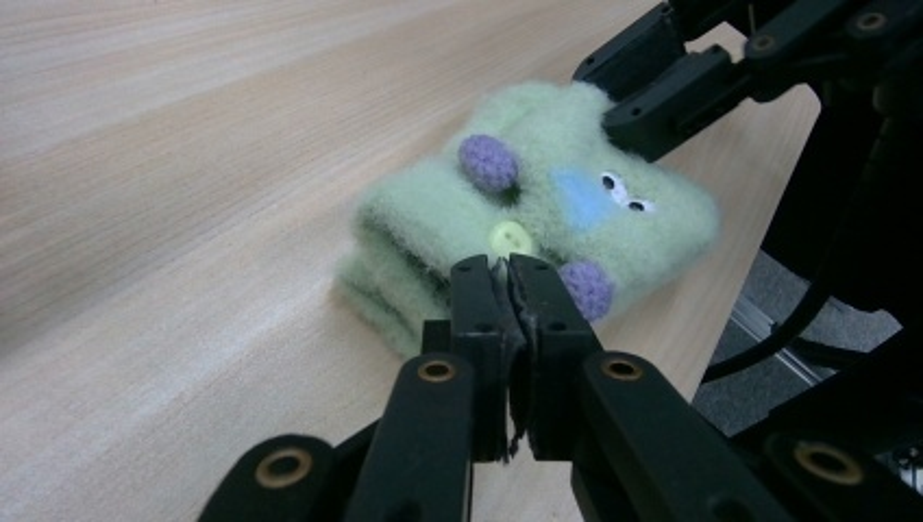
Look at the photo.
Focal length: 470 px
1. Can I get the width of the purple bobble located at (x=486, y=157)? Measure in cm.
1.7 centimetres
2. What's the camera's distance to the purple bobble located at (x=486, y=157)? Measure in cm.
12.1 centimetres
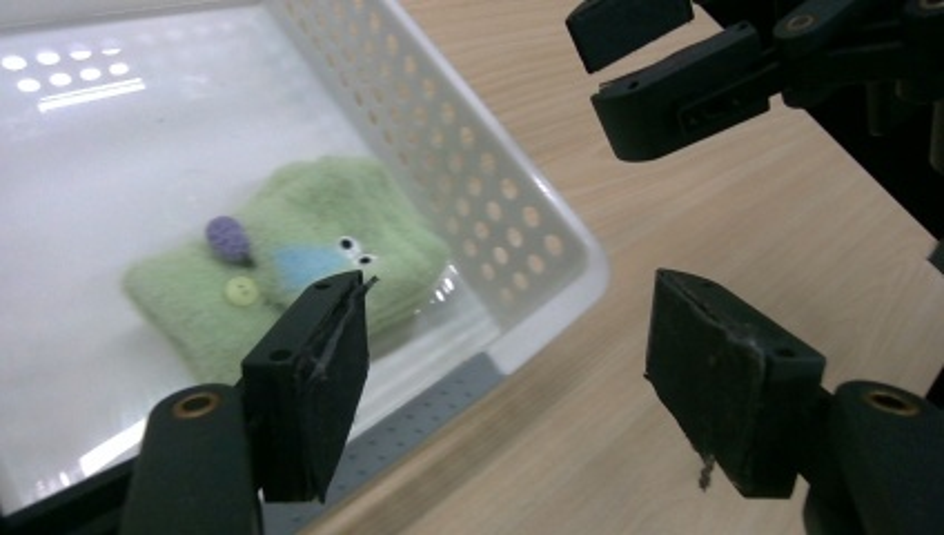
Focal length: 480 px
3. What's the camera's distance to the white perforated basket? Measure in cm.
25.1 centimetres
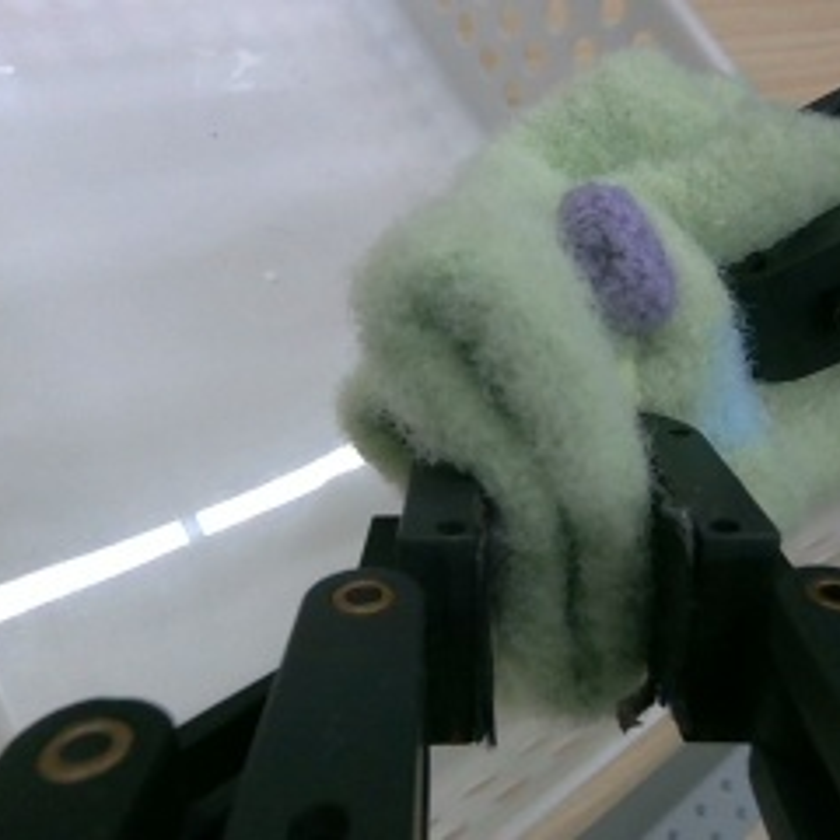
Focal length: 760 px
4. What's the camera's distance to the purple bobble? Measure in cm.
8.4 centimetres
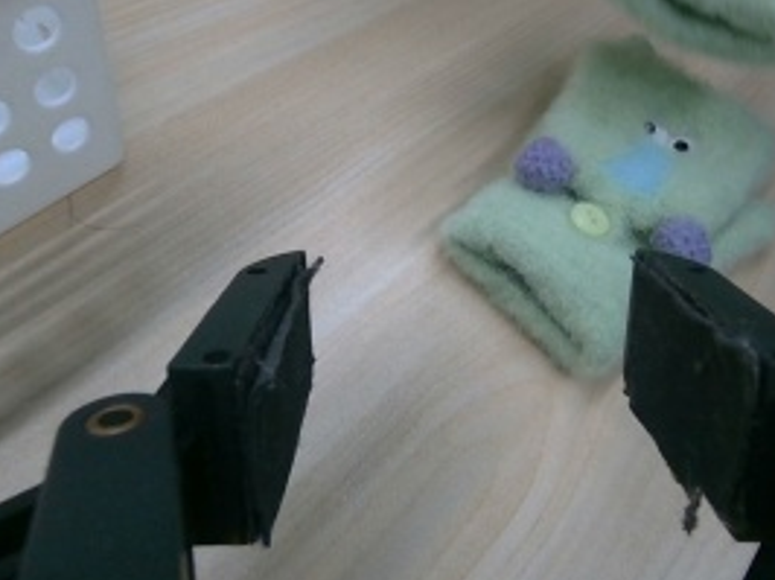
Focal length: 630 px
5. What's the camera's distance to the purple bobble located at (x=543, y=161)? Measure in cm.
17.2 centimetres
